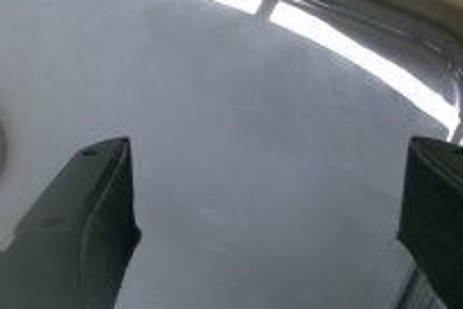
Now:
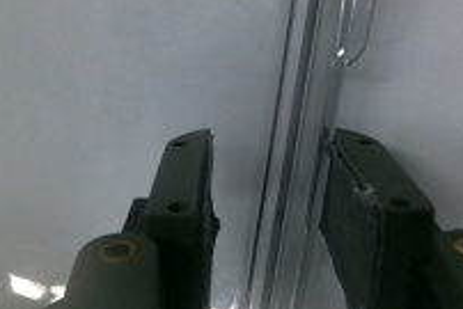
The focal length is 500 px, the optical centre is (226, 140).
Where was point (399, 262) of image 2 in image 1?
on the gripper
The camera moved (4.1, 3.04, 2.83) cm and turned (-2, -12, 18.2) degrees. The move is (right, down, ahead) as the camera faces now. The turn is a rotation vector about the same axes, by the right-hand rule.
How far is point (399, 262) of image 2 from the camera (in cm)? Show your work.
In image 1: it moves with the camera, so can't triangulate
Depth by eye ≈ 7.0 cm
